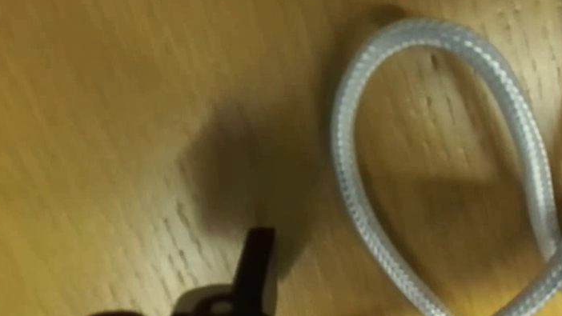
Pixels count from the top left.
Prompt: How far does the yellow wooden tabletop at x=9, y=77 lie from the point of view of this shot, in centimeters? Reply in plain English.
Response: Close to 16.1 cm.

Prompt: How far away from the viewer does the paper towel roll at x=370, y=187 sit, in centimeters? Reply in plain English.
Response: The camera can't see the paper towel roll from here.

